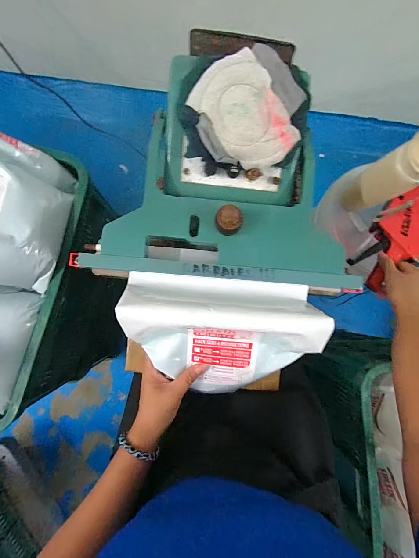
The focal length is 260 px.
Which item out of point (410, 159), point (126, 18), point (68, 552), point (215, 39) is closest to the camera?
point (68, 552)

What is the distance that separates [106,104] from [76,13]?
0.831 ft

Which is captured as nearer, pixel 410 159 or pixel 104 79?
pixel 410 159

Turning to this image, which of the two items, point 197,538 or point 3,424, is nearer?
point 197,538

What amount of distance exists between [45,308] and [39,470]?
818mm

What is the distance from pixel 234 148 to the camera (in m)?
0.315

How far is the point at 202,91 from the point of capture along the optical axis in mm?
305

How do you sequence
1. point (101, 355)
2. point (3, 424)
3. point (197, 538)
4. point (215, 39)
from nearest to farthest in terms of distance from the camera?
1. point (197, 538)
2. point (215, 39)
3. point (3, 424)
4. point (101, 355)

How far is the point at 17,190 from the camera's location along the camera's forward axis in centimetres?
42.2

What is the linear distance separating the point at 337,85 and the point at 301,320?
143.1 cm

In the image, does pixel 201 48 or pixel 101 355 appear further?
pixel 101 355

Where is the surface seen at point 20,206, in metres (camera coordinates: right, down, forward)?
(-0.305, -0.117, 0.422)

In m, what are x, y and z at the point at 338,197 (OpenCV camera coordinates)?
(0.275, -0.174, 0.555)

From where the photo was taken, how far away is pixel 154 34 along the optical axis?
101.5 centimetres

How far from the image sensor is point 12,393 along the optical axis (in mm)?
445

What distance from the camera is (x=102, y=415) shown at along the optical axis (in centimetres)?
101.7

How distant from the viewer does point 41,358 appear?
1.559ft

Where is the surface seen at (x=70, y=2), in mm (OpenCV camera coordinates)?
(-441, -881, 831)

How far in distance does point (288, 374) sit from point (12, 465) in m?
0.896

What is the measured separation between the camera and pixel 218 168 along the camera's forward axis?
34.4 centimetres

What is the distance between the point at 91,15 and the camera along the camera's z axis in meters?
0.883

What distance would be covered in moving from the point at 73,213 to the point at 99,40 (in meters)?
0.883

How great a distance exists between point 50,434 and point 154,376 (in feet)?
2.941
